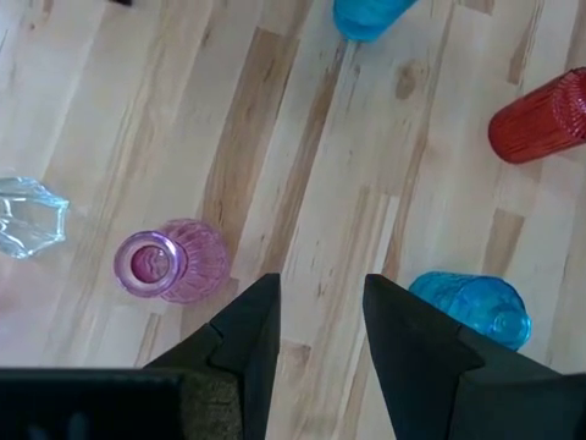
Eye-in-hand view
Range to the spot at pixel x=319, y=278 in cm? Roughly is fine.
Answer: 36
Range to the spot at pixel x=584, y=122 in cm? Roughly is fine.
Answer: 29
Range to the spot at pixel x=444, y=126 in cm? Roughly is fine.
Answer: 38
